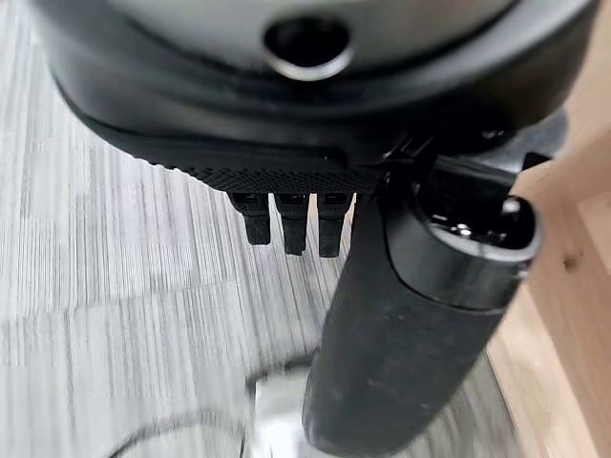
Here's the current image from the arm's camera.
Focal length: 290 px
Q: Not the pixel distance, the real one: how far is the spot at pixel column 519, row 414 from the spot at pixel column 332, row 419?
Options: 730 millimeters | 368 millimeters
A: 730 millimeters
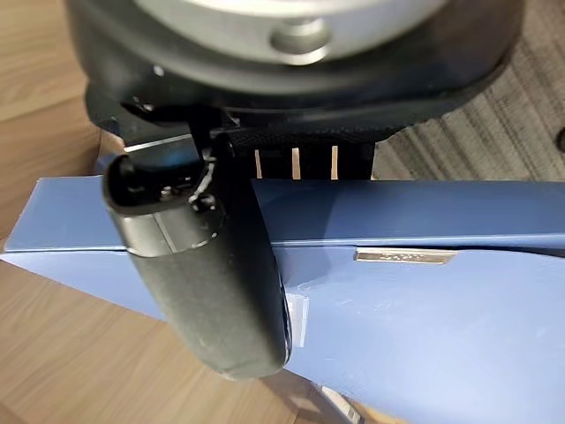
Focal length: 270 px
Q: Not the pixel distance, the real one: how far is the spot at pixel column 32, row 31 from the spot at pixel column 169, row 297?
Options: 604 millimeters | 345 millimeters
A: 345 millimeters
